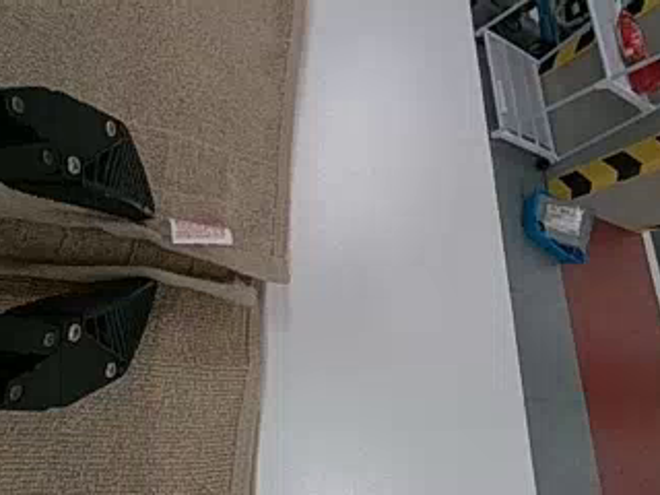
Comparing how far the small white rectangular tag at column 201, row 232 and the spot at column 568, row 390 are from the camera, the farther is the spot at column 568, row 390.
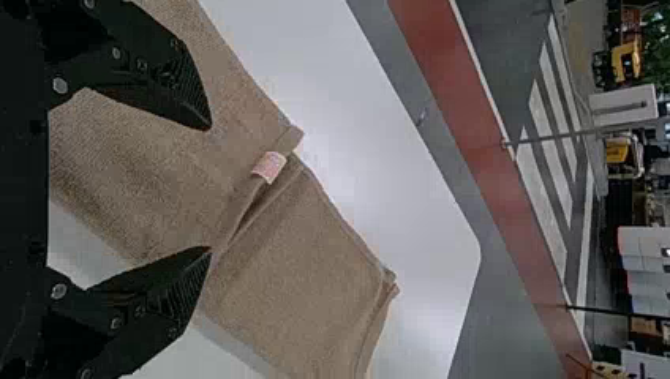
Comparing how far the spot at column 373, row 73 and the spot at column 568, row 270 are from the camera, the farther is the spot at column 568, row 270.
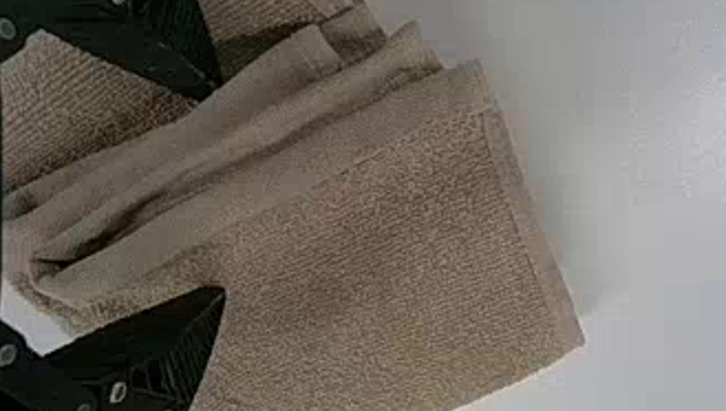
Comparing how far the towel at column 391, row 268 and the spot at column 698, row 356 are from the camera, the farther is the spot at column 698, row 356.
